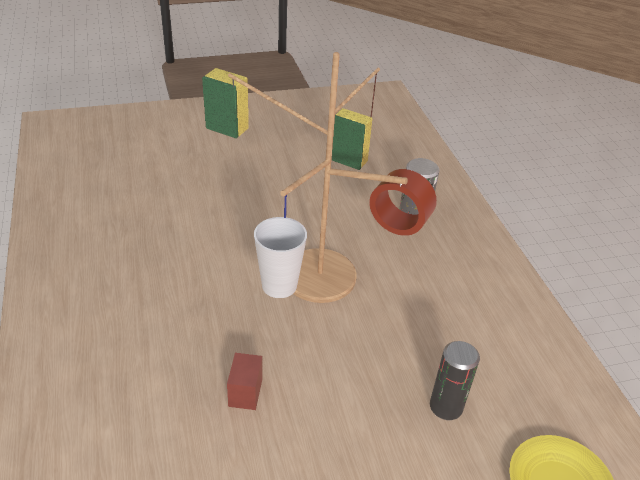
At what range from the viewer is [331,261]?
4.265ft

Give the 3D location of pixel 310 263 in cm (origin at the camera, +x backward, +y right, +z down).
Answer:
(-129.3, -1.8, 4.4)

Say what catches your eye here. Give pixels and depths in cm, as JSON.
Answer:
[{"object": "sponge", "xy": [225, 103], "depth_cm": 114.7}]

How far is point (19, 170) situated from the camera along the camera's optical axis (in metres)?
1.483

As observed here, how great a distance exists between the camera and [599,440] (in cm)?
105.2

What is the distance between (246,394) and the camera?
3.396 feet

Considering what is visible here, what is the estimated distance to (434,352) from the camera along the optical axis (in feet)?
3.822

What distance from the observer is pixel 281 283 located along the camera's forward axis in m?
1.030

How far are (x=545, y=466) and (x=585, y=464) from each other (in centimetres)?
5.8

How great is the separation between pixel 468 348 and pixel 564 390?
23.5 centimetres

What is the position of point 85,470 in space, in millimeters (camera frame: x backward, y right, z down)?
(-970, -332, 326)

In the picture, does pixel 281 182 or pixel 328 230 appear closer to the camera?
pixel 328 230

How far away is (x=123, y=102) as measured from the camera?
292.9cm

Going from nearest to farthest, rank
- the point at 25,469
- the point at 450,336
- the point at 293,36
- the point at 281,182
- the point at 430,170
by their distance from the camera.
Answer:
1. the point at 25,469
2. the point at 450,336
3. the point at 430,170
4. the point at 281,182
5. the point at 293,36

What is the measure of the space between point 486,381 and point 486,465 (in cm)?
15.5

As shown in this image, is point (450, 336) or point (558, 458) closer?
point (558, 458)

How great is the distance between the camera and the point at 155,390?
3.533 ft

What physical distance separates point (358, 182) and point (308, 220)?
0.577 ft
